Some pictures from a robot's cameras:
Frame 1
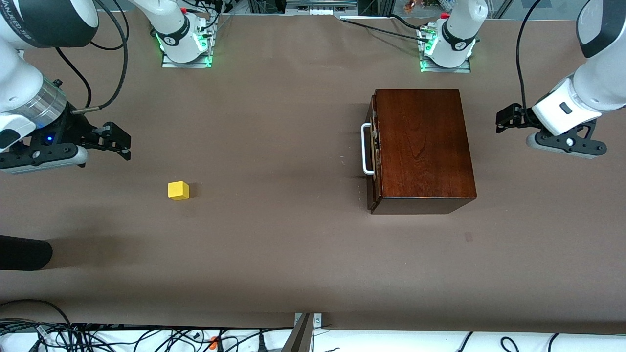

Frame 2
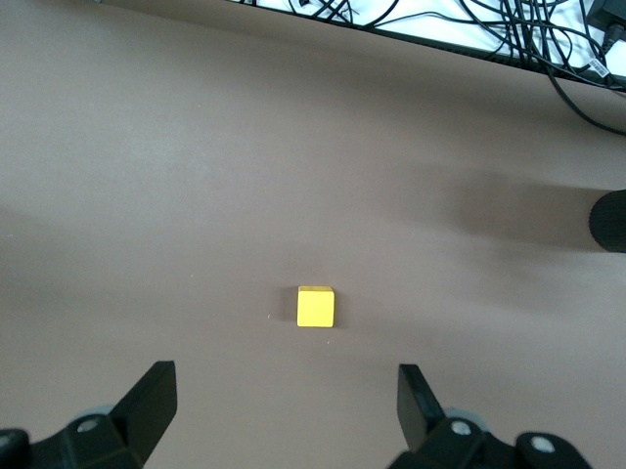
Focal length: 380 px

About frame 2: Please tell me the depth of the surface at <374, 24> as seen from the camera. 56.6 cm
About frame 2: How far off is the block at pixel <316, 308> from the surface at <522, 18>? 53.2 cm
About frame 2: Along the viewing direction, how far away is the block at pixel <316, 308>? 52.3 cm
